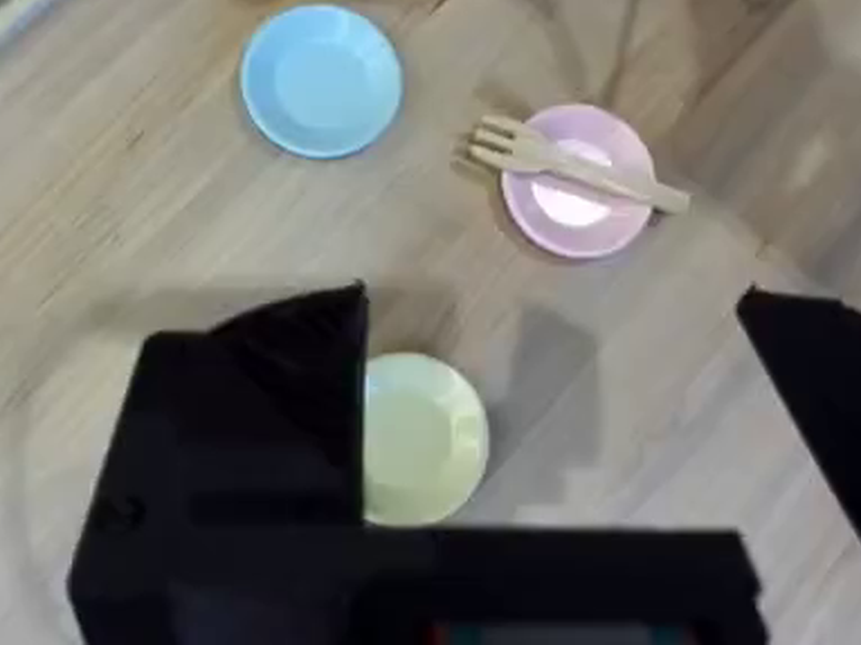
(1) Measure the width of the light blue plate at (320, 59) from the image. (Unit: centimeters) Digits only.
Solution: 7.9
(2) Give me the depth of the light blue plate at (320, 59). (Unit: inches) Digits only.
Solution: 16.3
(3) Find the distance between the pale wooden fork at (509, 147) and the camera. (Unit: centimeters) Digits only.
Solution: 40.4
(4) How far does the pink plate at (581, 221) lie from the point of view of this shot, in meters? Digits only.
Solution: 0.414
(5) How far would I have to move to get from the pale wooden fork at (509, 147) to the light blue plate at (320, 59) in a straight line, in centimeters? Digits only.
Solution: 10.5
